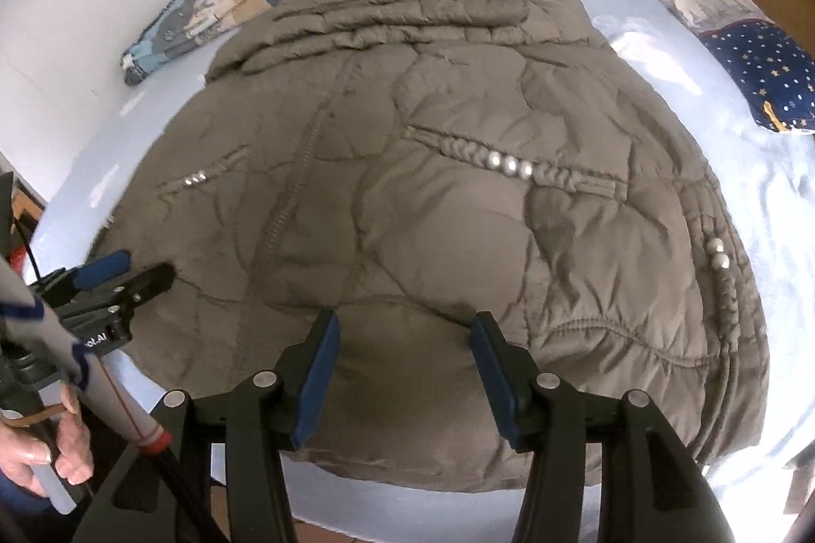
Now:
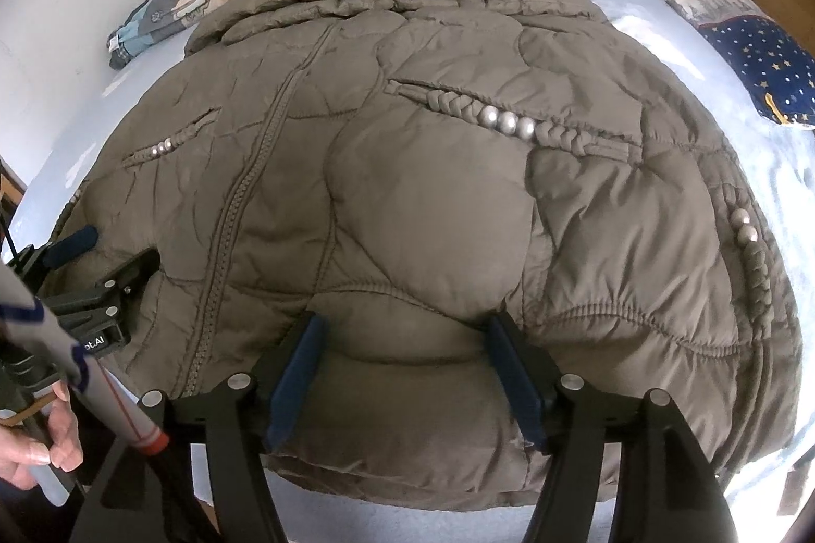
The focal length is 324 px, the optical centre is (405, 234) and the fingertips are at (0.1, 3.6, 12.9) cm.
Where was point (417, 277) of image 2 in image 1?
[430, 293]
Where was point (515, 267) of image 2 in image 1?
[515, 285]
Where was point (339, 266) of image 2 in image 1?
[363, 285]
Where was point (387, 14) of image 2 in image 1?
[400, 49]
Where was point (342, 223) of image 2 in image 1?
[366, 250]
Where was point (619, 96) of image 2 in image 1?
[609, 134]
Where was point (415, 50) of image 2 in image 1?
[427, 93]
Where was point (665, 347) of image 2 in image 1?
[646, 357]
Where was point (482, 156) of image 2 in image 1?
[487, 194]
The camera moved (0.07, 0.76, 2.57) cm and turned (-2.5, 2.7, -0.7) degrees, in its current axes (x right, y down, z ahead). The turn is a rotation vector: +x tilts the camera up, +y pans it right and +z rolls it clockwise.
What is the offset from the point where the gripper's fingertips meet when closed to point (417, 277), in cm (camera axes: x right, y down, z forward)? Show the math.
In image 1: (430, 293)
Lens distortion: small
Corrected for the turn = (430, 293) rotated by (2.5, -2.7, 0.7) degrees = (414, 279)
Parallax in x = 414 - 417 = -3 px, too small to triangulate
Depth by eye ~ 11.6 cm
Right of the camera = (x - centre x) * depth / focal length = (417 - 405) * 11.6 / 324 = 0.4 cm
Down from the camera = (y - centre y) * depth / focal length = (277 - 234) * 11.6 / 324 = 1.5 cm
Offset = (right, down, depth) - fingertips = (0.4, 1.5, 11.6) - (0.1, 3.6, 12.9) = (0.3, -2.1, -1.3) cm
Between the fingers? no
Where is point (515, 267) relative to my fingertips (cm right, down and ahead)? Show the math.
In image 1: (515, 285)
Lens distortion: too large to triangulate
Depth by eye ~ 11.5 cm
Right of the camera ~ 4.1 cm
Down from the camera ~ 1.2 cm
Offset = (right, down, depth) - fingertips = (4.1, 1.2, 11.5) - (0.1, 3.6, 12.9) = (4.0, -2.4, -1.4) cm
Between the fingers? no
